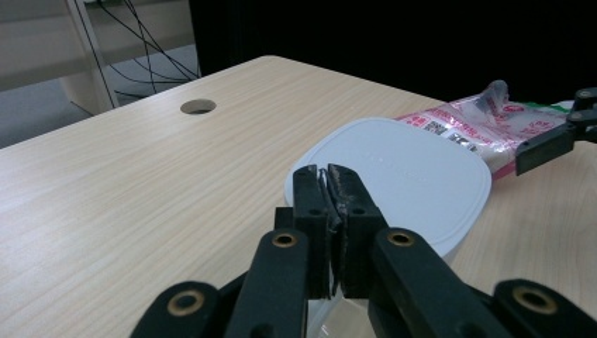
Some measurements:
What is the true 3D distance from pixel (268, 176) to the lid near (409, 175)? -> approx. 18.3 centimeters
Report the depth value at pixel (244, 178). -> approx. 31.4 centimeters
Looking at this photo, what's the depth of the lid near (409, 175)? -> approx. 15.4 centimeters
